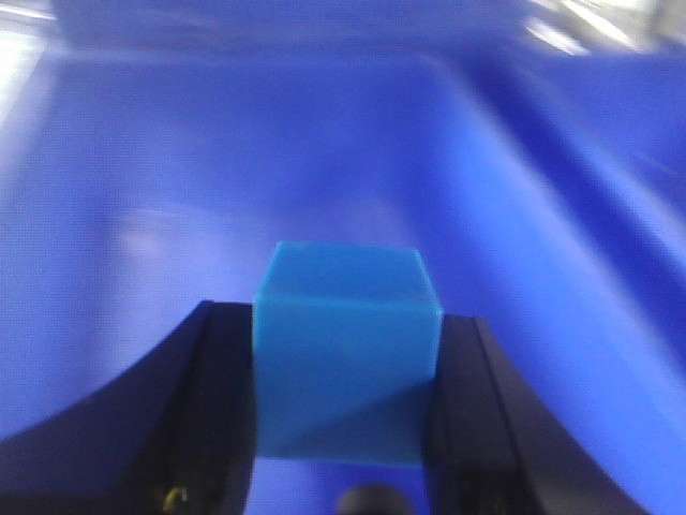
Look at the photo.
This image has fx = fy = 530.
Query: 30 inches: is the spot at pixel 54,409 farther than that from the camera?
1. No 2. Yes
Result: 1
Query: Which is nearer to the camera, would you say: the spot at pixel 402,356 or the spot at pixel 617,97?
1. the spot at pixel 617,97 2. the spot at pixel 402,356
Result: 2
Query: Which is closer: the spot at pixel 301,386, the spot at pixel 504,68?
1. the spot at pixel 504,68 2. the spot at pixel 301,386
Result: 2
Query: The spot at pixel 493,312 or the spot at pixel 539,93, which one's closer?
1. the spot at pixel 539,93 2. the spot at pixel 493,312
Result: 2
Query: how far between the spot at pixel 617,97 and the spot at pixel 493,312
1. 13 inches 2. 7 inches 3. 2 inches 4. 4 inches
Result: 1
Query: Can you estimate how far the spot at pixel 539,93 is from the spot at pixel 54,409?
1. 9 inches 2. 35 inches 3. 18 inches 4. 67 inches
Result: 3
